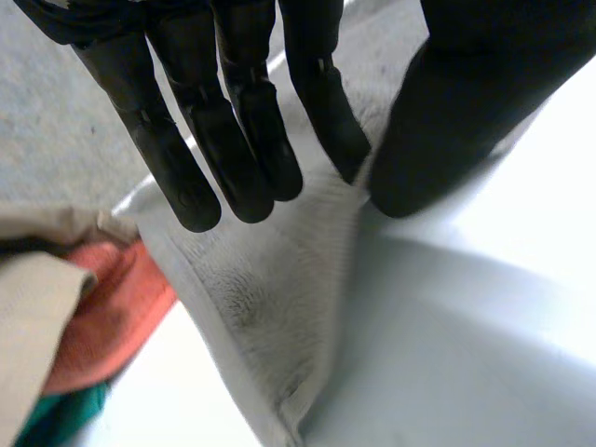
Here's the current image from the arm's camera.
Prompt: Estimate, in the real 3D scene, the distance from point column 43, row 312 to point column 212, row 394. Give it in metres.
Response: Straight line: 0.098 m.

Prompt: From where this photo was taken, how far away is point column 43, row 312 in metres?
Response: Its depth is about 0.178 m.

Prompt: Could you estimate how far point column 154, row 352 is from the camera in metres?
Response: Estimated at 0.192 m.

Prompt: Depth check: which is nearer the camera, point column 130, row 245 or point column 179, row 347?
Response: Point column 179, row 347, it seems.

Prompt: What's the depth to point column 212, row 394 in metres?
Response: That's 0.151 m.

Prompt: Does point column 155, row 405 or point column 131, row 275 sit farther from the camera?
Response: point column 131, row 275

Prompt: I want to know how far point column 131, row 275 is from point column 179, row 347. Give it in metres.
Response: Roughly 0.107 m in a straight line.

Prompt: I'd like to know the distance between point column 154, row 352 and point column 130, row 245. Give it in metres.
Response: Looks like 0.124 m.

